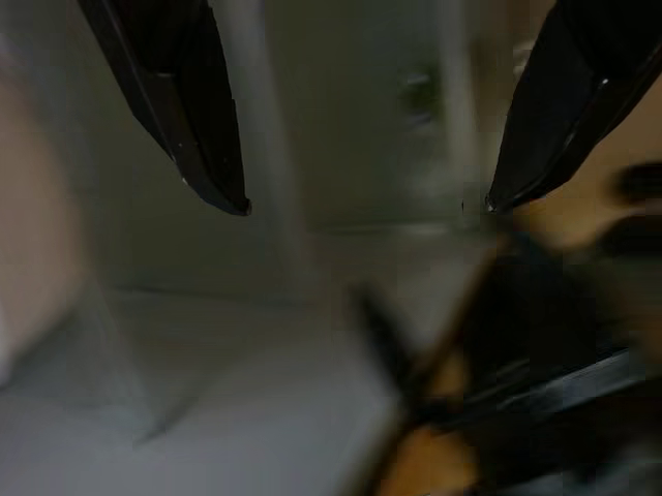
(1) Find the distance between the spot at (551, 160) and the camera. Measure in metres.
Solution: 0.081
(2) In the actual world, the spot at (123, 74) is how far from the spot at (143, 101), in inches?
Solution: 0.2
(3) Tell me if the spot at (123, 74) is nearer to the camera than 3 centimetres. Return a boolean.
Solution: False
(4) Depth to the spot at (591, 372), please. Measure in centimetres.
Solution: 11.1
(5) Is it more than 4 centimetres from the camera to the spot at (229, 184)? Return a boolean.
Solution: True
